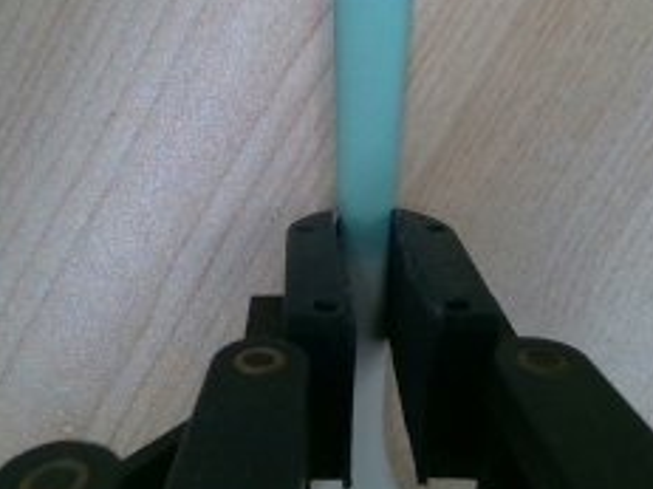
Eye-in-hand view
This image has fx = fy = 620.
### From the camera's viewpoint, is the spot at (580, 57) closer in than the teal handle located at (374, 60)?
No

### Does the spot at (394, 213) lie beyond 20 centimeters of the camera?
No

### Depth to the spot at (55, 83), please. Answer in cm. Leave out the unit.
10.7

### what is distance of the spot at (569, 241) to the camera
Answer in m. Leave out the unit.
0.112

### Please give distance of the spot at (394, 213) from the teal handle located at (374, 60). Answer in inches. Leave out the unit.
0.9

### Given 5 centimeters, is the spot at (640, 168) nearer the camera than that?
No

